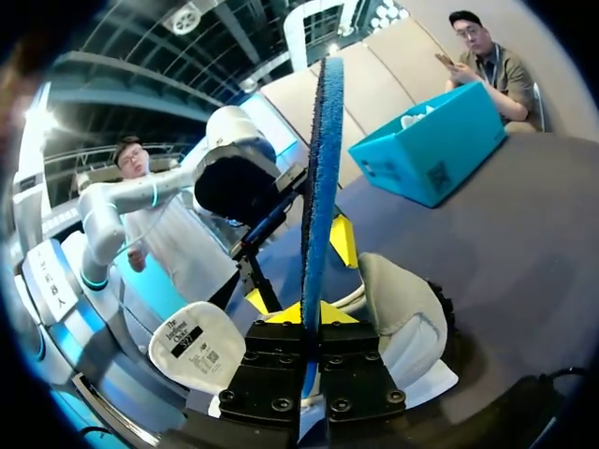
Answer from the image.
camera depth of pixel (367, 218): 454 mm
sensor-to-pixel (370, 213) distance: 459 mm
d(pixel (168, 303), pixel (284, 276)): 2340 mm
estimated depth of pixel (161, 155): 4426 mm
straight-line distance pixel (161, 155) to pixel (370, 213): 6614 mm
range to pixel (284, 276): 510 mm
